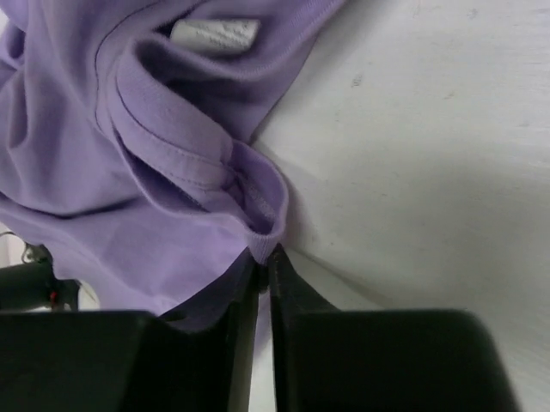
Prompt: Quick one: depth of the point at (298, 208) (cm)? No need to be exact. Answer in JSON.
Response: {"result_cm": 14}

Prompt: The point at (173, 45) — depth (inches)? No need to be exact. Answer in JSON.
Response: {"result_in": 4}

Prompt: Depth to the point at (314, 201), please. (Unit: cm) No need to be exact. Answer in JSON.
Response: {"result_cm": 14}

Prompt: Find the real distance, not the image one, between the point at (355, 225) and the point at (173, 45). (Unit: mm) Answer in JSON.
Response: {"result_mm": 89}

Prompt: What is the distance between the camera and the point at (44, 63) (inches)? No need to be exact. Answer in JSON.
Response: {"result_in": 6}

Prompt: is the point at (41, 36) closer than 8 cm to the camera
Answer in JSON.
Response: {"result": false}

